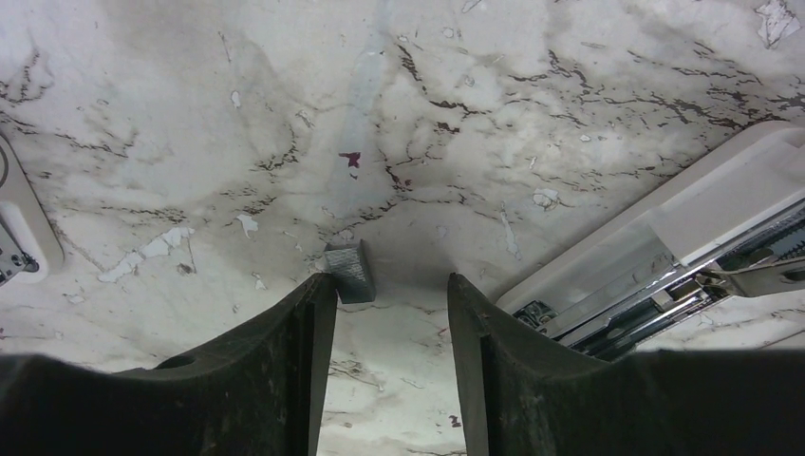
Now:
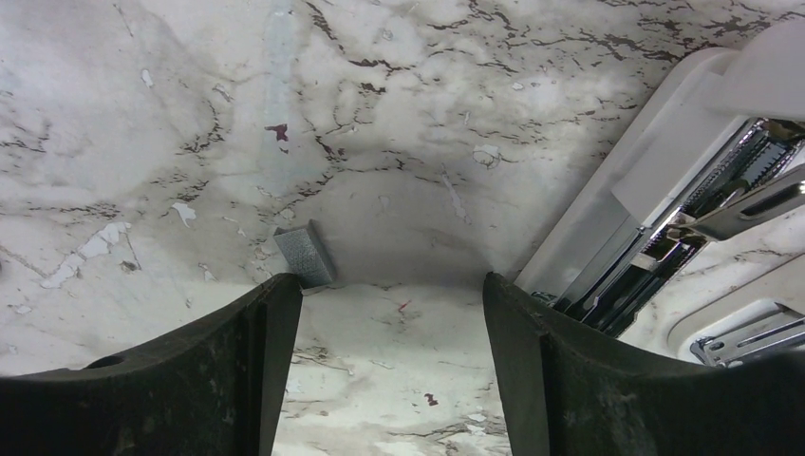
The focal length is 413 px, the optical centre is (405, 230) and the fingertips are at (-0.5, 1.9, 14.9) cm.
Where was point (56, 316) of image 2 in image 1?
[106, 309]
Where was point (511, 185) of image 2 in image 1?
[564, 228]
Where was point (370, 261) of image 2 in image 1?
[419, 286]
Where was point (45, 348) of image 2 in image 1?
[89, 337]
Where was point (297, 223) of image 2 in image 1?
[352, 243]
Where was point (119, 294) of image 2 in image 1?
[170, 293]
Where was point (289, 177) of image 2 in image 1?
[353, 200]
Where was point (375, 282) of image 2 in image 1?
[420, 305]
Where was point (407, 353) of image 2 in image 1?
[439, 375]
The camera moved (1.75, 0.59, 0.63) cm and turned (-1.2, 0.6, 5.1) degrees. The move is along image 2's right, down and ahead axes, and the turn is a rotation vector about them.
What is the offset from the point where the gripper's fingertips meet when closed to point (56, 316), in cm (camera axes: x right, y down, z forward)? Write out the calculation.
Match in image 1: (106, 309)
Lens distortion: small
With the camera's turn undone = (106, 309) rotated by (1.2, -0.6, -5.1) degrees = (109, 327)
Disparity in x = 109 − 56 = 53 px
Pixels from centre = 109 − 405 = -296 px
Depth = (focal length × move right − pixels from centre × move ahead) ÷ disparity = (413 × 1.75 − (-296) × 0.63) ÷ 53 = (722.75 − (-186.48)) ÷ 53 = 909.23 ÷ 53 = 17.2 cm
Right of the camera ≈ -14.7 cm
Down from the camera ≈ 3.6 cm
Offset = (right, down, depth) − fingertips = (-14.7, 3.6, 17.2) − (-0.5, 1.9, 14.9) = (-14.2, 1.7, 2.3) cm
Is that point where the fingertips would close? no
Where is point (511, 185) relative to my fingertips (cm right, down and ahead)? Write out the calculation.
Match in image 1: (564, 228)
Lens distortion: small
With the camera's turn undone = (564, 228) rotated by (1.2, -0.6, -5.1) degrees = (558, 205)
Disparity in x = 558 − 511 = 47 px
Pixels from centre = 558 − 405 = 153 px
Depth = (focal length × move right − pixels from centre × move ahead) ÷ disparity = (413 × 1.75 − 153 × 0.63) ÷ 47 = (722.75 − 96.39) ÷ 47 = 626.36 ÷ 47 = 13.3 cm
Right of the camera = (x − centre x) × depth ÷ focal length = (511 − 405) × 13.3 ÷ 413 = 3.4 cm
Down from the camera = (y − centre y) × depth ÷ focal length = (185 − 230) × 13.3 ÷ 413 = -1.4 cm
Offset = (right, down, depth) − fingertips = (3.4, -1.4, 13.3) − (-0.5, 1.9, 14.9) = (3.9, -3.3, -1.6) cm
Is that point where the fingertips would close? no
